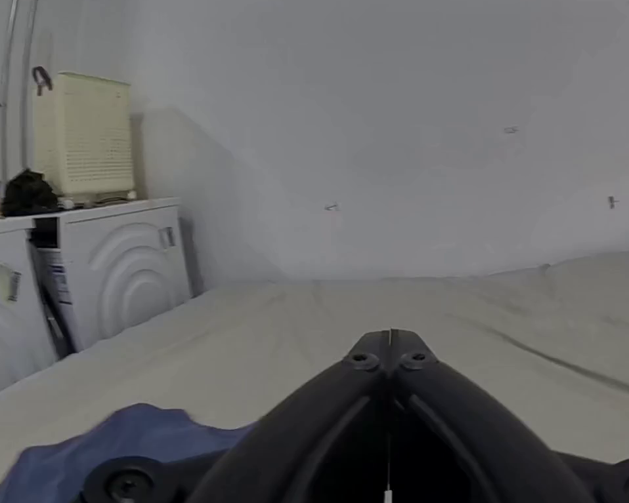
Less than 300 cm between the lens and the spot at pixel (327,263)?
Yep.
